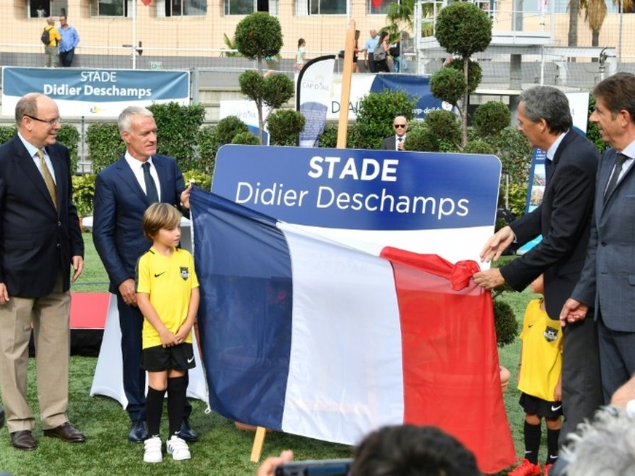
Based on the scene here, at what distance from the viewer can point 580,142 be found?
4.89 metres

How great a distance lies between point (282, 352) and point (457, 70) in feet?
9.25

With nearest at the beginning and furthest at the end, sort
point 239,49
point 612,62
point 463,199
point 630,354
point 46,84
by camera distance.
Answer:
point 630,354
point 463,199
point 239,49
point 46,84
point 612,62

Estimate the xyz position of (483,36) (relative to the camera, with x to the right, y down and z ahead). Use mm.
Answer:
(1094, -1328, 7119)

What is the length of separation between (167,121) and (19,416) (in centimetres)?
1296

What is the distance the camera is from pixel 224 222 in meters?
5.44

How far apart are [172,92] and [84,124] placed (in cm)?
199

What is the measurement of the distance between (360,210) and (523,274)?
1.01 m

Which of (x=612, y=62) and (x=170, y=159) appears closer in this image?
(x=170, y=159)

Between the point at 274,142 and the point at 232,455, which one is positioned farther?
the point at 274,142

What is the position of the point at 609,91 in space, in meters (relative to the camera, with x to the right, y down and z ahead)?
(1.20, -0.60, 4.44)

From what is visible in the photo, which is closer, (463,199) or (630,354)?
(630,354)

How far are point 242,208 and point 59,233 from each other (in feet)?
3.72

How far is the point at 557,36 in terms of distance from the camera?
33.9 meters

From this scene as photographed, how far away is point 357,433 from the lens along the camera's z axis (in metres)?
5.18

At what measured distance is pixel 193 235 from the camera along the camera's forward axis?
5.55 metres

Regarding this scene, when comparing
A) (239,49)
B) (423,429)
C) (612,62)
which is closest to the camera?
(423,429)

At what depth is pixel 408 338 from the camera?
513 cm

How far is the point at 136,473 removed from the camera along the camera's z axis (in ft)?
17.6

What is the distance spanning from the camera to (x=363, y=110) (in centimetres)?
1490

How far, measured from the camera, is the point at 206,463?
5.53 metres

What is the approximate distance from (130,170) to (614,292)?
9.10ft

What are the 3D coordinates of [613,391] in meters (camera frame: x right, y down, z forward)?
(1.26, 0.65, 4.59)
